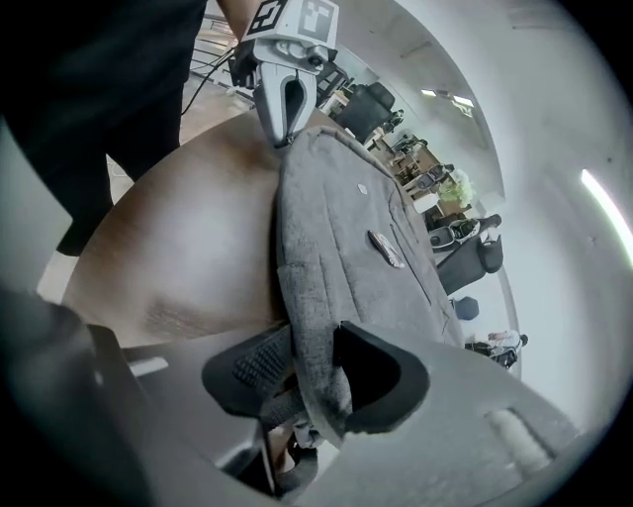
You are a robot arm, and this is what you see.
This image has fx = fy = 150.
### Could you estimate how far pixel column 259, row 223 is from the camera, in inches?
~5.7 inches

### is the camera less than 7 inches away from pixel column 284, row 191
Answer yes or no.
Yes

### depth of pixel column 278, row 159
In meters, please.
~0.198 meters

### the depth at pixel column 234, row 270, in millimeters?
~115 millimeters

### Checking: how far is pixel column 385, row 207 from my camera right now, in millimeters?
~277 millimeters

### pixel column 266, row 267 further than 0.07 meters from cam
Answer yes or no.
Yes

